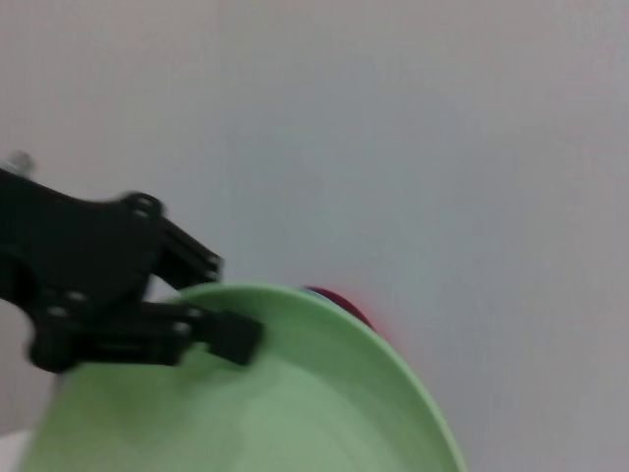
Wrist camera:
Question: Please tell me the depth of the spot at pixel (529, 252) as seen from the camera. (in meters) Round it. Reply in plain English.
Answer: In this image, the depth of the spot at pixel (529, 252) is roughly 0.41 m.

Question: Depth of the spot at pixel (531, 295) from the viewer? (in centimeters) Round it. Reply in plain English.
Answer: The camera is separated from the spot at pixel (531, 295) by 41 cm.

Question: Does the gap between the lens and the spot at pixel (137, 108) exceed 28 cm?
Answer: yep

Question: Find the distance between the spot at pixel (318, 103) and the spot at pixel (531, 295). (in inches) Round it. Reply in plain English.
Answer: The direct distance between the spot at pixel (318, 103) and the spot at pixel (531, 295) works out to 9 in.

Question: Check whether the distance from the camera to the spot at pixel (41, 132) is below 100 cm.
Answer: yep

